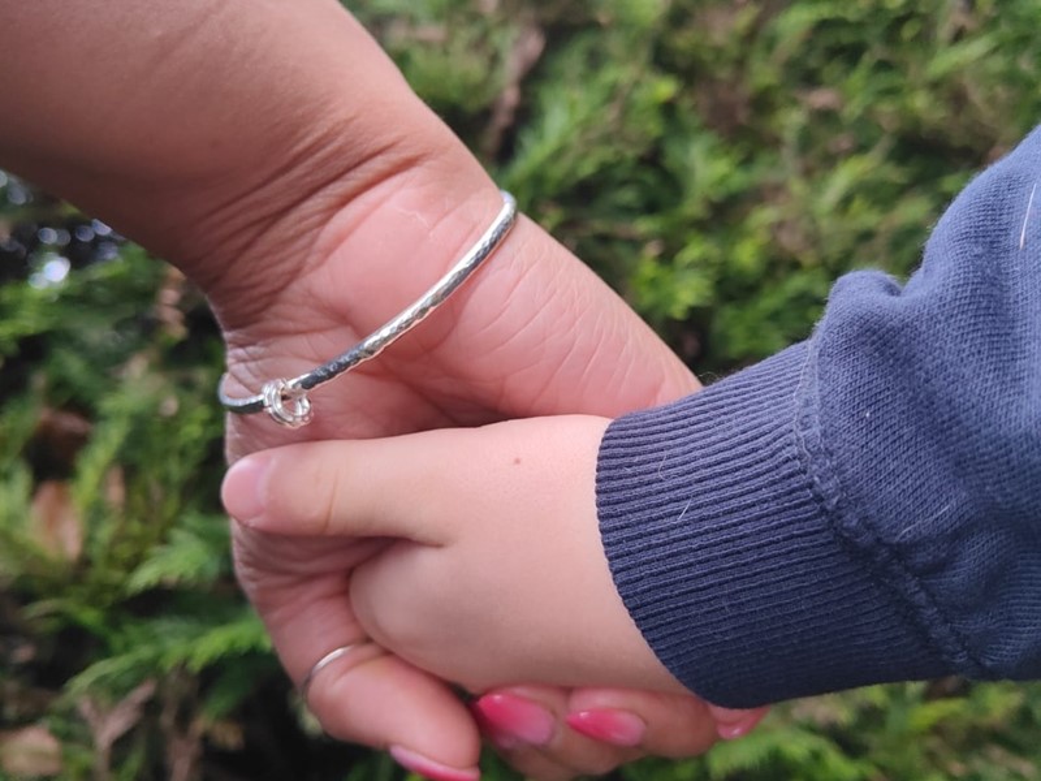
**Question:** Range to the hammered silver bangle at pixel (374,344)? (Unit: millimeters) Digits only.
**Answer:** 274

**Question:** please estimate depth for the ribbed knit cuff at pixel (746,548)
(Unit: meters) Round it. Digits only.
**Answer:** 0.25

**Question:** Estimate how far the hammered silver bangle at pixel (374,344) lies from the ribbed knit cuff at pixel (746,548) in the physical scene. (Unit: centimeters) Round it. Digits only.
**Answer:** 8

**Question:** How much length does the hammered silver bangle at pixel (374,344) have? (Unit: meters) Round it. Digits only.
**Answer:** 0.07

